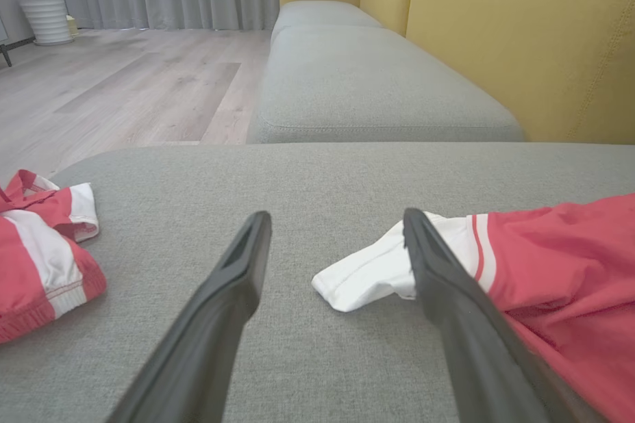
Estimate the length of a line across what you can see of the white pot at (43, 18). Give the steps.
True size ≈ 28.5 cm
Edge pixels: (29, 22), (67, 14)
Size in the image = √((67 - 29)² + (22 - 14)²) = 39 px
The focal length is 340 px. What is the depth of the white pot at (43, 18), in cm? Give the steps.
Depth = focal length · true size / size in the image = 340 · 28.5 / 39 = 248.5 cm
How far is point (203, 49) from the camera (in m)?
2.636
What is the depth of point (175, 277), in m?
0.256
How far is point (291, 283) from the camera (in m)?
0.253
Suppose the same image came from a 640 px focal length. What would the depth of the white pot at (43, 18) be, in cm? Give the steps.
Depth = focal length · true size / size in the image = 640 · 28.5 / 39 = 467.7 cm
